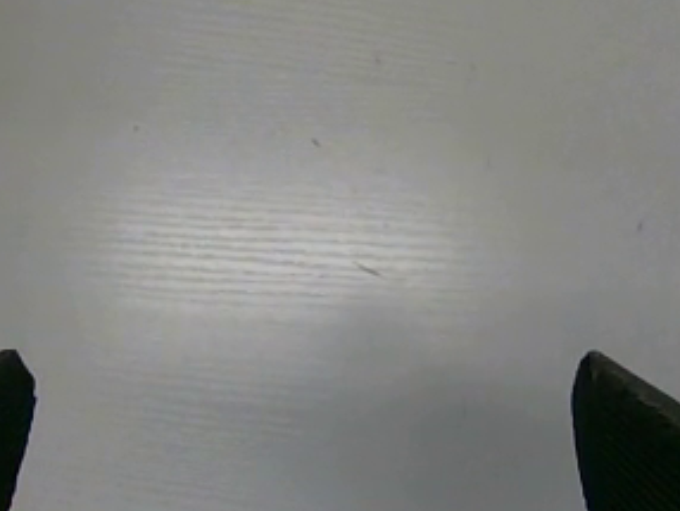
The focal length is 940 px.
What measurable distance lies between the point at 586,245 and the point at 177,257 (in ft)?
0.562

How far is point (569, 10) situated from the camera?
0.397 meters

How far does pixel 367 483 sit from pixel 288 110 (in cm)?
16.0

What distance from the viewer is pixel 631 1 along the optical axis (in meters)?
0.397

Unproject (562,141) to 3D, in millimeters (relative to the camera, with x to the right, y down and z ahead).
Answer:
(93, -48, 394)

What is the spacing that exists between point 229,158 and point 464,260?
0.108 meters

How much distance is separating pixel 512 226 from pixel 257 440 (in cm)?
13.9

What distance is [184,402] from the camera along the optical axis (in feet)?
1.280

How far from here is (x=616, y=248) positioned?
1.280ft

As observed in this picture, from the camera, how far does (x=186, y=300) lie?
0.393 meters

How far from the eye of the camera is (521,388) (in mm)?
388

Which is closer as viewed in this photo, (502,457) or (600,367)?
(600,367)

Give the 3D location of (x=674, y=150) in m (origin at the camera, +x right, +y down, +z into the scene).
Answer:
(0.140, -0.044, 0.392)

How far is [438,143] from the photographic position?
0.395 metres

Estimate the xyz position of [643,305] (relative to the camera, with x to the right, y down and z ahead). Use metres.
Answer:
(0.126, 0.021, 0.388)

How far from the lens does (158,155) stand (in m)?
0.397

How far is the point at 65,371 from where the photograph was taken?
1.287ft

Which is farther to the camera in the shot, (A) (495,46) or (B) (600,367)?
(A) (495,46)

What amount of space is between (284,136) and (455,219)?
8.0 cm

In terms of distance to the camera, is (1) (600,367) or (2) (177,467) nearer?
(1) (600,367)

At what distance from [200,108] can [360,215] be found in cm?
8.2
